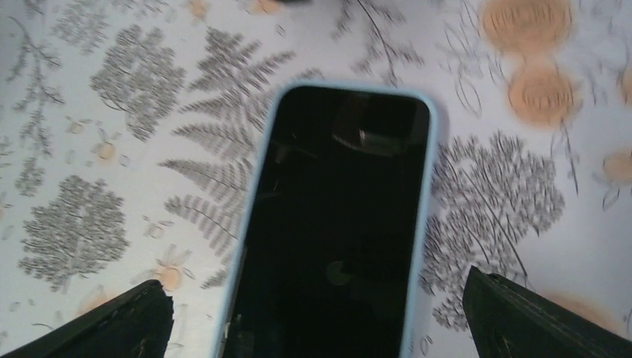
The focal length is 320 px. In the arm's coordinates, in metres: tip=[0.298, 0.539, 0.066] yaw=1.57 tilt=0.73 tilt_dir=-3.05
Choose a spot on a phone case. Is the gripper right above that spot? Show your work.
Phone case: pixel (380, 89)
Going straight down, the gripper lands at: (333, 289)
Gap right in the image: about 0.024 m
Gap up in the image: about 0.091 m
Image right, in the arm's axes = (cos(yaw), sin(yaw)) = (cos(1.57), sin(1.57)) = (0.001, 1.000)
Image up, in the arm's axes = (-sin(yaw), cos(yaw)) = (-1.000, 0.001)
Move = gap right * image right + gap up * image up = 0.024 * (0.001, 1.000) + 0.091 * (-1.000, 0.001) = (-0.091, 0.024) m
New position = tip + move = (0.298, 0.539) + (-0.091, 0.024) = (0.207, 0.563) m
Length of the move = sqrt((-0.091)^2 + 0.024^2) = 0.094 m
Lined up (within 0.02 m)? 0.094 >= 0.02, so no
